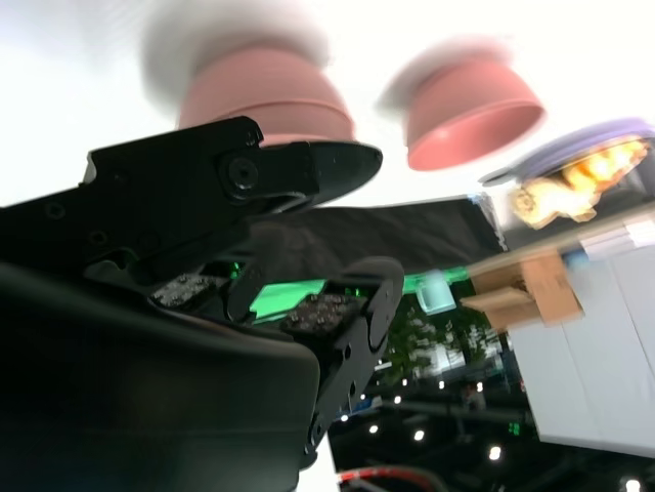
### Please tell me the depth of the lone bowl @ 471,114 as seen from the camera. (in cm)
28.4 cm.

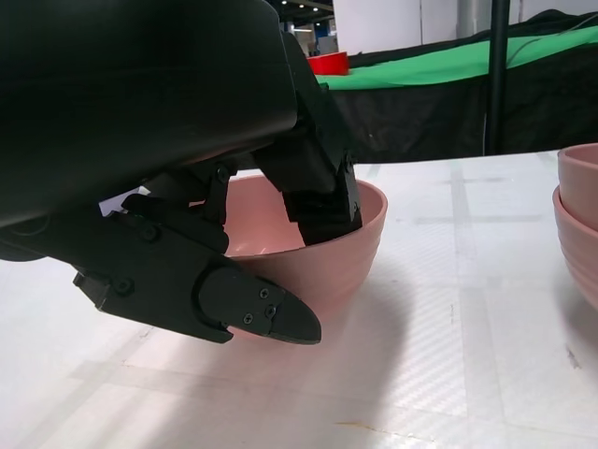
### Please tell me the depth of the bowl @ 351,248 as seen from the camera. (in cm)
14.4 cm.

